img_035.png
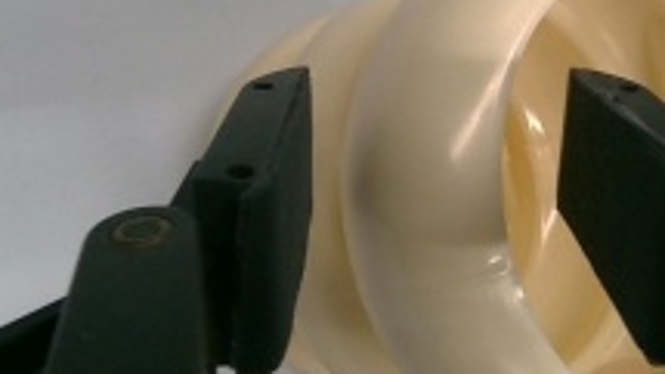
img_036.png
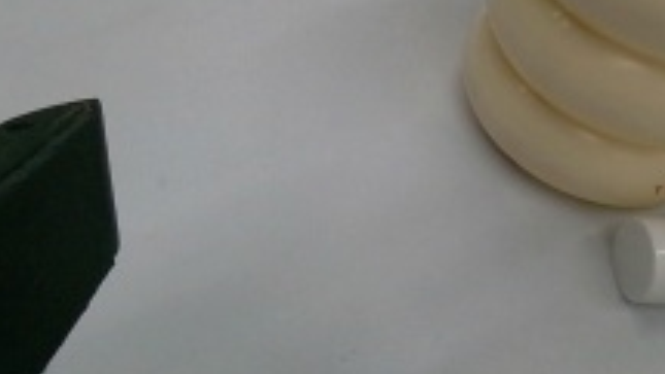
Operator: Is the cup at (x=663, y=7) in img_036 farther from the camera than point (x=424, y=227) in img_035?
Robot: Yes
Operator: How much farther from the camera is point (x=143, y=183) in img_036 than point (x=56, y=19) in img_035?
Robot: 5.5 cm
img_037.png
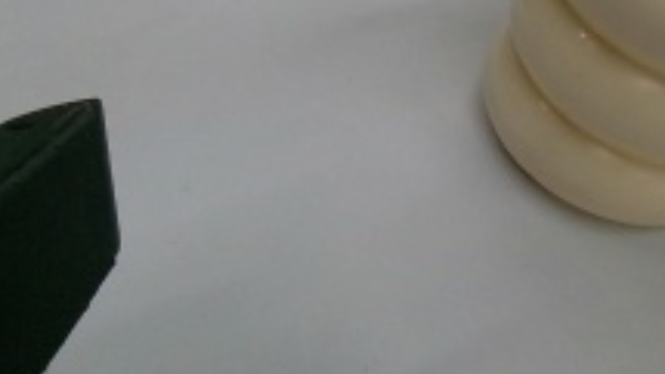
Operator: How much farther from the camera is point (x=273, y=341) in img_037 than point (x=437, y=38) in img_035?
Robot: 10.3 cm
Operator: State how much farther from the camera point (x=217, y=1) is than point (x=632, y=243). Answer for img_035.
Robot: About 9.4 cm
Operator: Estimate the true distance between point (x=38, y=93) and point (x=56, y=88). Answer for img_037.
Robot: About 0.6 cm
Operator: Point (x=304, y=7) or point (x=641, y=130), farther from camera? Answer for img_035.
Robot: Point (x=304, y=7)
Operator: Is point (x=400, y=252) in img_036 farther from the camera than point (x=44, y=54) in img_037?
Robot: No
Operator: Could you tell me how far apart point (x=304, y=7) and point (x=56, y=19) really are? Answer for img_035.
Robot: About 6.7 cm
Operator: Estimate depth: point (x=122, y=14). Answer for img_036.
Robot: About 25.6 cm
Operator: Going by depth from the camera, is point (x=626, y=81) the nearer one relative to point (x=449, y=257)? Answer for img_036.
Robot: Yes
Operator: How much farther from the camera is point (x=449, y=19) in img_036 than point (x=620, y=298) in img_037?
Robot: 5.9 cm
